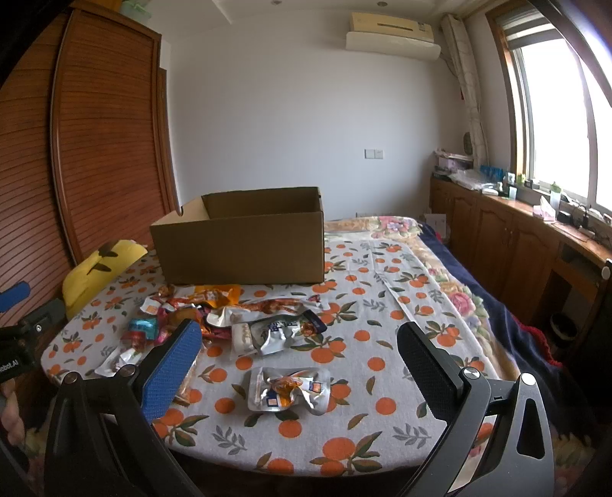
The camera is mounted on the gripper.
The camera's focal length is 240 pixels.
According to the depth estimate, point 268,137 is 192.9 cm from the camera.
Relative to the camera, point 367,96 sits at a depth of 170.5 cm.
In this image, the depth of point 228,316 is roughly 30.3 cm.
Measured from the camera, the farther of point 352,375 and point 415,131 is point 415,131.
